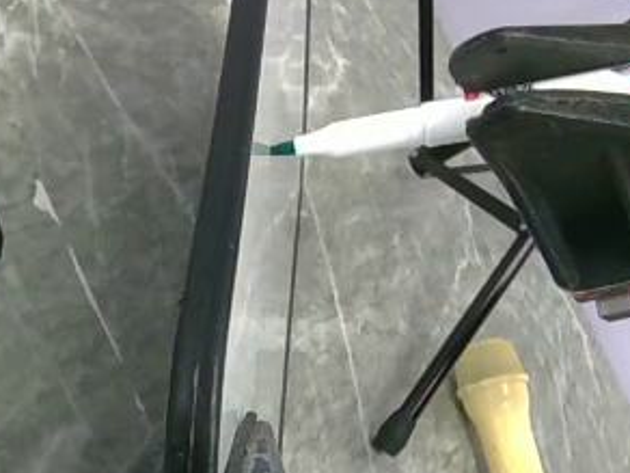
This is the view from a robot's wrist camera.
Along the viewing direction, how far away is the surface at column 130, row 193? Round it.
44 centimeters
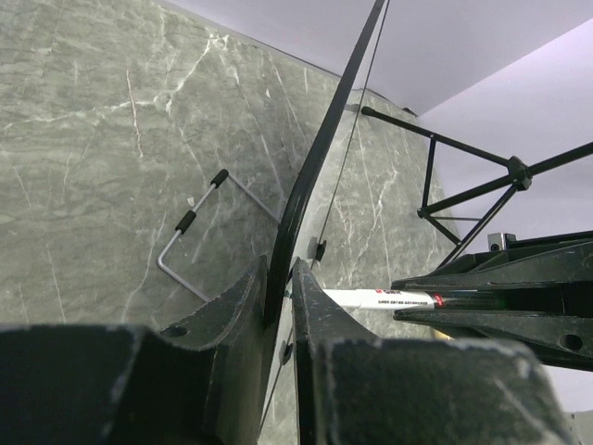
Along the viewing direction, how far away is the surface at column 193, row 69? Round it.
46 centimeters
